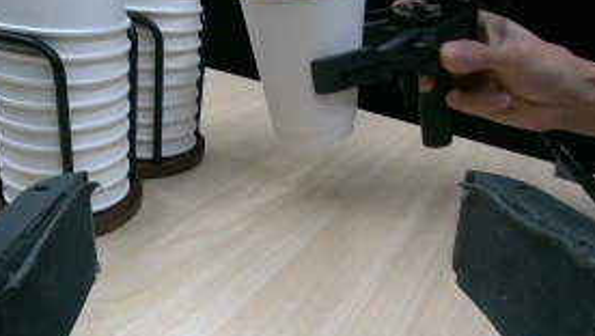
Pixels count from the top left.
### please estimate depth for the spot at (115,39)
26.8 cm

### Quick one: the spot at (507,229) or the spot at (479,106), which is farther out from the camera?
the spot at (479,106)

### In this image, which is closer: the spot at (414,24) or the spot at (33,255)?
the spot at (33,255)

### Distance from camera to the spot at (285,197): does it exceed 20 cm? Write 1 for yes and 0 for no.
1

